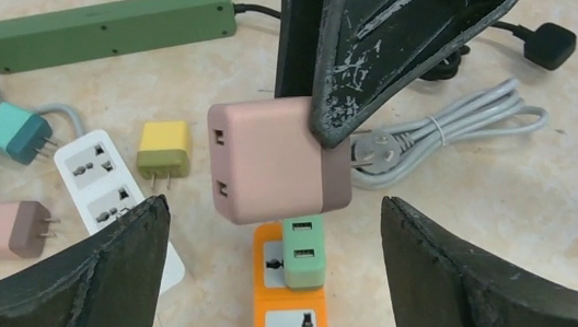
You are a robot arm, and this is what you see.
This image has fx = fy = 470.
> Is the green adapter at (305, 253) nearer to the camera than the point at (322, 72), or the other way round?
the point at (322, 72)
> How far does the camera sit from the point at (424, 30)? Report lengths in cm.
approximately 16 cm
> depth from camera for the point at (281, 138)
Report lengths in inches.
approximately 6 in
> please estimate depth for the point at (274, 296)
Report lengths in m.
approximately 0.33 m
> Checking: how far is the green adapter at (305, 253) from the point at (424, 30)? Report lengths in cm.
approximately 17 cm
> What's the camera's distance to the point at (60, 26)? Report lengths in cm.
approximately 44 cm
